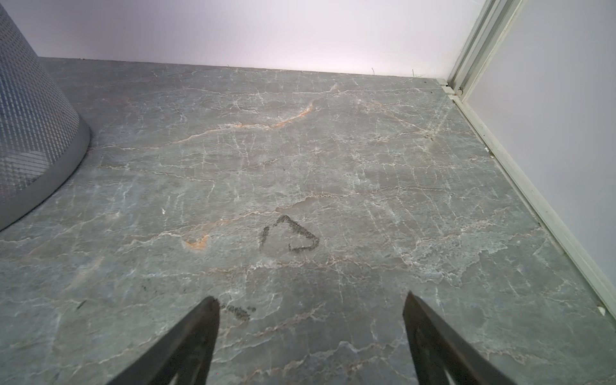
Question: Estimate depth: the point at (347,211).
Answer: 202 mm.

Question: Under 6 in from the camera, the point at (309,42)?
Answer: Nope.

